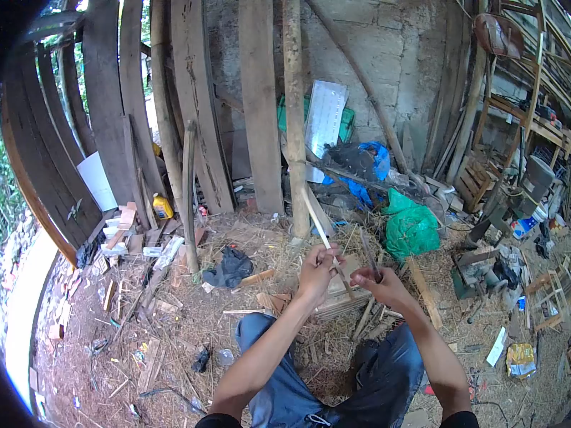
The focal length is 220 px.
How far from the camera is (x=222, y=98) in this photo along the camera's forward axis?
1121 mm

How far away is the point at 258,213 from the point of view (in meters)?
1.36

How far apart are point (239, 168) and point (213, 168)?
0.768ft

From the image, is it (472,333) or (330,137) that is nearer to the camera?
(472,333)

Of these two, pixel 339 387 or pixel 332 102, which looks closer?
pixel 339 387

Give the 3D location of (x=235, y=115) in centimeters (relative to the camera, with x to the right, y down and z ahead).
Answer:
(-37.1, -70.6, 145.2)

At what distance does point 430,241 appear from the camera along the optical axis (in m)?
0.93

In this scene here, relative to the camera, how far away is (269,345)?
32.9 centimetres

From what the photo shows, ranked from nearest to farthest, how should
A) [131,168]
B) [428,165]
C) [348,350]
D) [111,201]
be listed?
[348,350]
[131,168]
[111,201]
[428,165]

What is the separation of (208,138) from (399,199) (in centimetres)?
107.9

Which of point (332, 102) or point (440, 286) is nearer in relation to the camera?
point (440, 286)

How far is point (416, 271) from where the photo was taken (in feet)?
2.94

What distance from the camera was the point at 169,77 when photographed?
108.8cm

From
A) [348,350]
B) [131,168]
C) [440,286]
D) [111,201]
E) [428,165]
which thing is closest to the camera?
[348,350]

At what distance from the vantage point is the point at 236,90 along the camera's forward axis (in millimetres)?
1297

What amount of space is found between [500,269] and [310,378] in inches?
45.04

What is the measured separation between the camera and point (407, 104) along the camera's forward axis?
1286 mm

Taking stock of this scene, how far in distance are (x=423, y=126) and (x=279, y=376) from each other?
1736 millimetres

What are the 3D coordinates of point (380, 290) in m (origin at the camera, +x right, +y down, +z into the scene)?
(0.174, 0.143, 0.364)

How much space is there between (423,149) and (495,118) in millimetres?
950

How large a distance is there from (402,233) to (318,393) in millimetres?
828

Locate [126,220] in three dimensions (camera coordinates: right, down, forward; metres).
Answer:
(-1.049, 0.033, 1.162)

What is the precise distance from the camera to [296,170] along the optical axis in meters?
1.00
